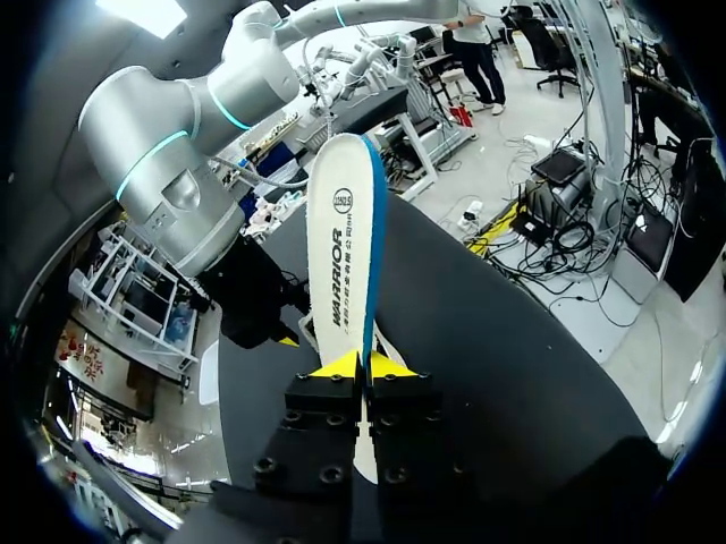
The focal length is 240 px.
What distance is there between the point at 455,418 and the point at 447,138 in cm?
194.4

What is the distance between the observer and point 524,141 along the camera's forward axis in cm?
143.3

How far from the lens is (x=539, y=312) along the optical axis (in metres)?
0.244

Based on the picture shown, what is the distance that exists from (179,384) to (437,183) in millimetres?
3923

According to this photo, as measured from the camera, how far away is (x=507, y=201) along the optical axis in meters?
1.263

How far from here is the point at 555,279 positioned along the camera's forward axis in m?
0.783

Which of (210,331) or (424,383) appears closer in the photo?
(424,383)

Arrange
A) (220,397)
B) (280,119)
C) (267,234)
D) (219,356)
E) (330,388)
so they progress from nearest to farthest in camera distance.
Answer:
1. (330,388)
2. (220,397)
3. (219,356)
4. (267,234)
5. (280,119)

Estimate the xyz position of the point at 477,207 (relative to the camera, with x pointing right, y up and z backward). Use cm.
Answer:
(69.1, 36.8, -134.3)

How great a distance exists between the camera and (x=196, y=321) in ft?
9.557

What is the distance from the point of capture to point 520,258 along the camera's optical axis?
94.1 cm

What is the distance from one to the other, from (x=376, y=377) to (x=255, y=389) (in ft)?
1.606

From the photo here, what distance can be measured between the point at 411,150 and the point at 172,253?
6.357 ft

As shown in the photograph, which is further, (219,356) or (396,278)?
(219,356)

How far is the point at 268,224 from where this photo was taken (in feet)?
4.694

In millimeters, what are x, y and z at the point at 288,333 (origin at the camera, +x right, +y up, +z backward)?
(-114, -99, -335)

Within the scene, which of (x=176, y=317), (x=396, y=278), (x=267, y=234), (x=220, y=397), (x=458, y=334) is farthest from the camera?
(x=176, y=317)

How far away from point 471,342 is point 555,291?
806 mm

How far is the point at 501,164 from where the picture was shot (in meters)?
1.441

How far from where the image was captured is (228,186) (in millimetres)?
3800

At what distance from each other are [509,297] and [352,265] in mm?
266

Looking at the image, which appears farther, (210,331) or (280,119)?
(280,119)

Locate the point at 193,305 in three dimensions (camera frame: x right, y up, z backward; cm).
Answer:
(-250.1, -55.7, -281.0)
